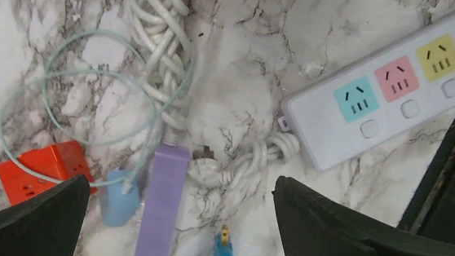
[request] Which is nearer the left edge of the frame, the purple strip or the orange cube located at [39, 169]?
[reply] The orange cube.
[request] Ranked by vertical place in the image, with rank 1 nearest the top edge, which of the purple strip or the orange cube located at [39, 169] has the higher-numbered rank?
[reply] The purple strip.
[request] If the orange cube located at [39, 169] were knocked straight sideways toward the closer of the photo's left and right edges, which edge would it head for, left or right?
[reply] Left.
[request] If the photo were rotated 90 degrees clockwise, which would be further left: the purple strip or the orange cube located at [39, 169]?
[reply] The purple strip.
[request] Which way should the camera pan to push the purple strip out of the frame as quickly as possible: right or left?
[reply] Right.
